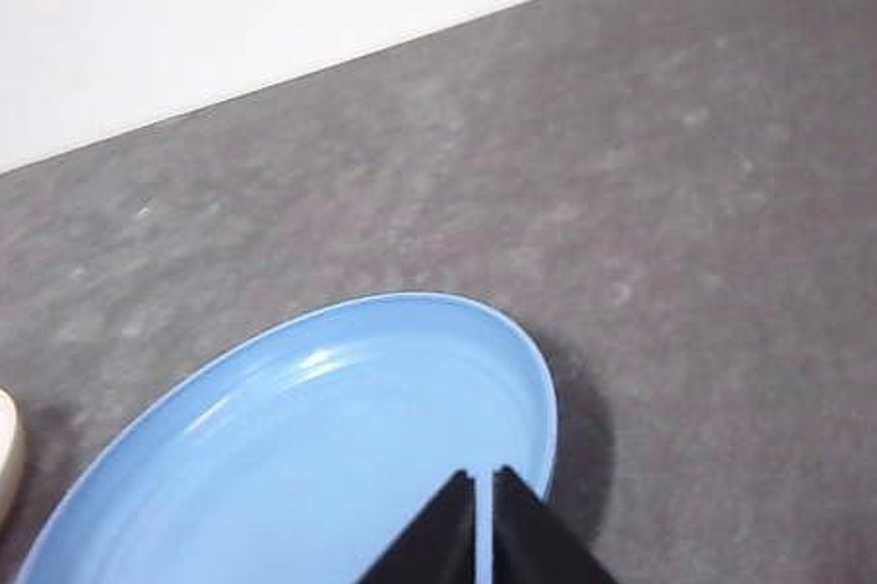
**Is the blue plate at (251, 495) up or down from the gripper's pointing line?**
Down

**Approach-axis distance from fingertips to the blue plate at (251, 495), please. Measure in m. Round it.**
0.18 m

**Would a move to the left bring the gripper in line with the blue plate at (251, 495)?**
Yes

